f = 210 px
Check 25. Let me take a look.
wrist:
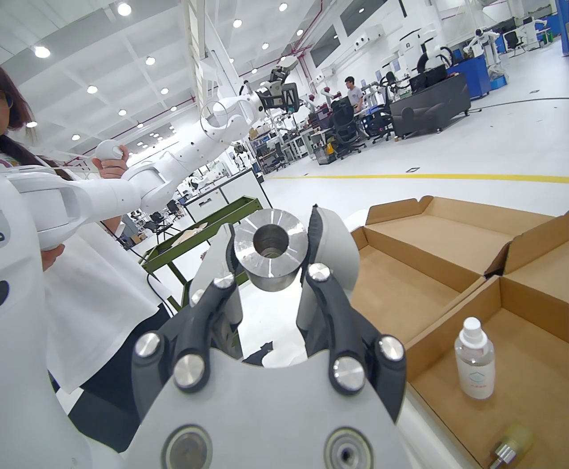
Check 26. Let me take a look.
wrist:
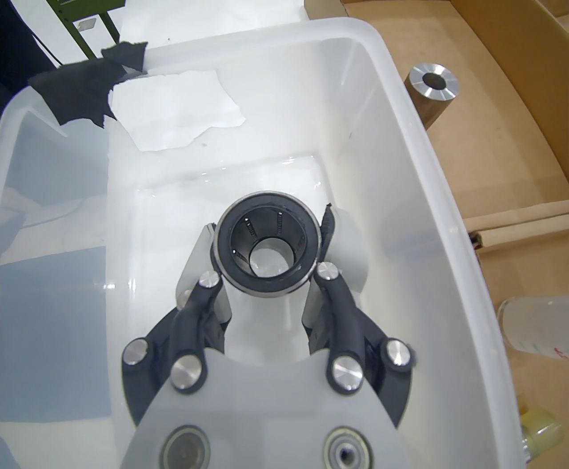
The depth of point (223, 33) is 0.25 m.
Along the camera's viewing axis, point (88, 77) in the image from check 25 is 4.05 m out.
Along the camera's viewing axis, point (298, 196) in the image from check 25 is 3.71 m out.
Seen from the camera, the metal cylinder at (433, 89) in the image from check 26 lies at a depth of 0.14 m.
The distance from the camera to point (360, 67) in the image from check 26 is 0.10 m.
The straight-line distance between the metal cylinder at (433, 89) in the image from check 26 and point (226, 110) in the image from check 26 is 0.14 m.
